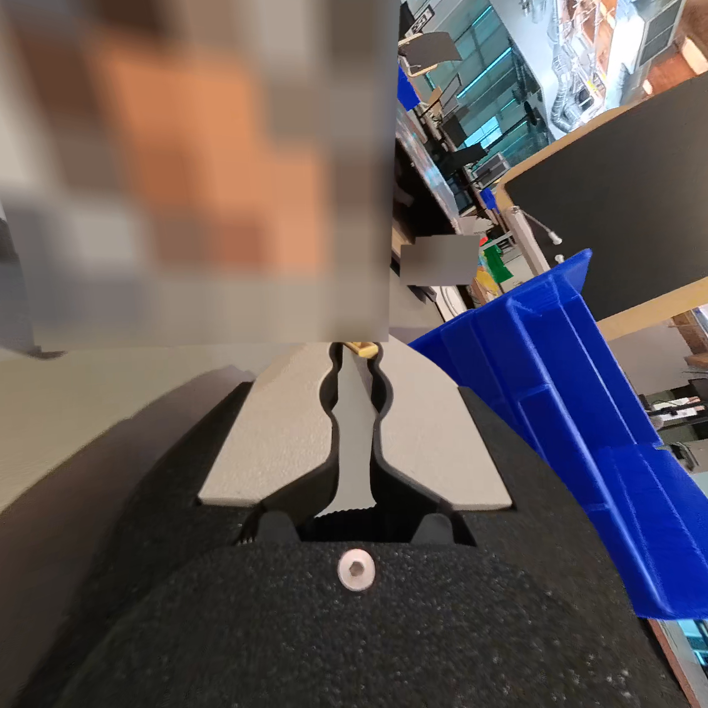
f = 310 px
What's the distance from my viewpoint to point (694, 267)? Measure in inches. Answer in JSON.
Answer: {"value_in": 18.2}
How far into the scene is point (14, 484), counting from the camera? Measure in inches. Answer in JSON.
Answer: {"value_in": 4.0}
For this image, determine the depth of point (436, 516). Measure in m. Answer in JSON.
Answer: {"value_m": 0.061}
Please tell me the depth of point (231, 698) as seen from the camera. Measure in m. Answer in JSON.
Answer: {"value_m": 0.038}
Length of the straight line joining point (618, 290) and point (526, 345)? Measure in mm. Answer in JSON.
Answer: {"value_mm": 441}
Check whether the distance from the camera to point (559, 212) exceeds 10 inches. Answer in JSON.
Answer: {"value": true}
